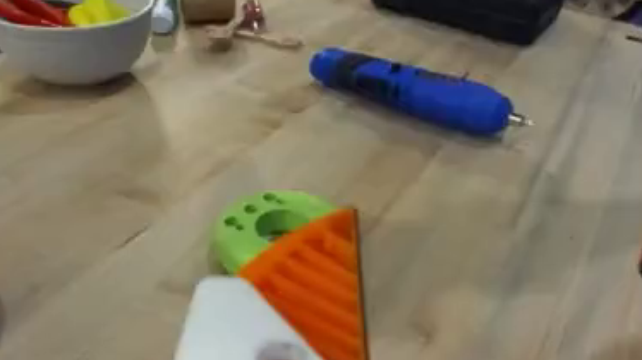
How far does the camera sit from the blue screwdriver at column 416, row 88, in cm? It's 58.1 cm away.
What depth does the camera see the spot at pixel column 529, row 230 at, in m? Somewhere near 0.467 m.
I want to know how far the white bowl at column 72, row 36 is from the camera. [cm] I'd estimate 55.7 cm.
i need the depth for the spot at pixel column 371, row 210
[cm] 47.7 cm from the camera.
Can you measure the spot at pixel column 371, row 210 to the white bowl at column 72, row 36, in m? The distance is about 0.301 m.
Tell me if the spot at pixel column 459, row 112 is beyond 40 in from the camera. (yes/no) No
